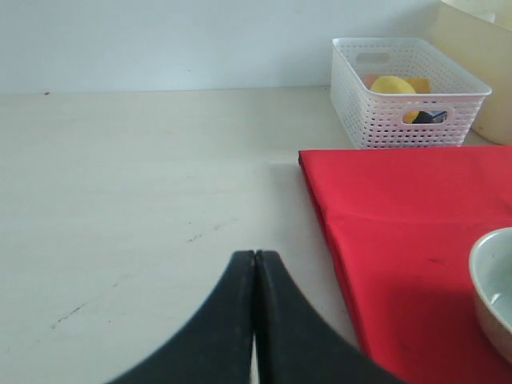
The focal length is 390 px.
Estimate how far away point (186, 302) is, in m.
0.320
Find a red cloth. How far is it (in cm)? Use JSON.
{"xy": [404, 214], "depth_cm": 39.3}
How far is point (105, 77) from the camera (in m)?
0.646
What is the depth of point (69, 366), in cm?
27.8
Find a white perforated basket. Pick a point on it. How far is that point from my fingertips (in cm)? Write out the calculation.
Where the fingertips would meet: at (260, 279), depth ≈ 12.0 cm
White perforated basket: at (370, 115), depth ≈ 46.6 cm
Forward = object depth − fingertip depth = 46.6 − 12.0 = 34.6 cm
Right of the fingertips ≈ 13.5 cm
Down from the fingertips ≈ -10.1 cm
Straight-line distance = √(forward² + right² + down²) = √(34.6² + 13.5² + (-10.1)²) = 38.5 cm
